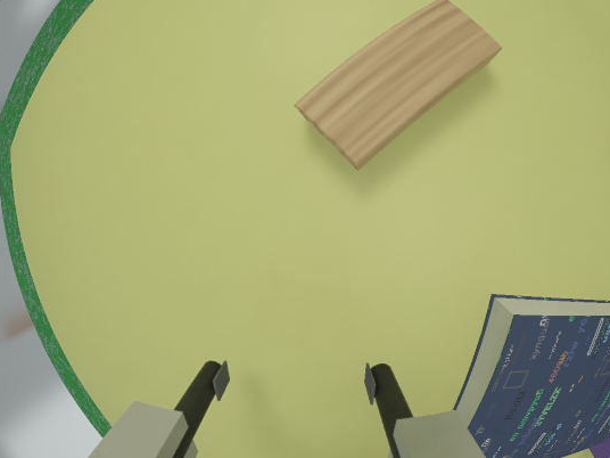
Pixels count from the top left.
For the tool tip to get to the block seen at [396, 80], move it 4.1 centimetres to the right, 12.9 centimetres up and 1.3 centimetres back.
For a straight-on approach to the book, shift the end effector 13.7 centimetres to the right and 0.1 centimetres down.
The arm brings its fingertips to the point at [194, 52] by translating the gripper 6.3 centimetres to the left, 17.8 centimetres up and 2.6 centimetres forward.
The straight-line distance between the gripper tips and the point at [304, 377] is 3.2 centimetres.
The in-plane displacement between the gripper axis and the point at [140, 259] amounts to 10.9 centimetres to the left and 4.9 centimetres up.
